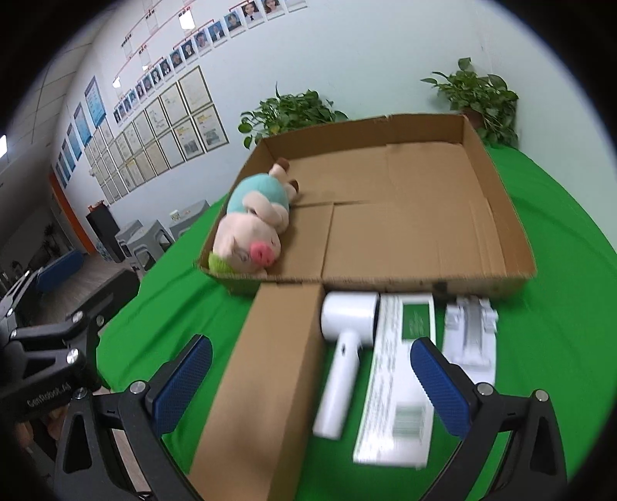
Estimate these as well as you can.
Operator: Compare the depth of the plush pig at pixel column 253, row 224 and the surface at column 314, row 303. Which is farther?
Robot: the plush pig at pixel column 253, row 224
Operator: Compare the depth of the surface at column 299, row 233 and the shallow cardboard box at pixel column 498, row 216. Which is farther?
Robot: the surface at column 299, row 233
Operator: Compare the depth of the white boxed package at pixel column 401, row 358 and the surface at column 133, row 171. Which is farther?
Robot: the surface at column 133, row 171
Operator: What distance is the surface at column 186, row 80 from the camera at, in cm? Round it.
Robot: 116 centimeters
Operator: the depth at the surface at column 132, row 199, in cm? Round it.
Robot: 219 centimeters
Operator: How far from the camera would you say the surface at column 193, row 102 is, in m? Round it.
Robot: 1.30 meters
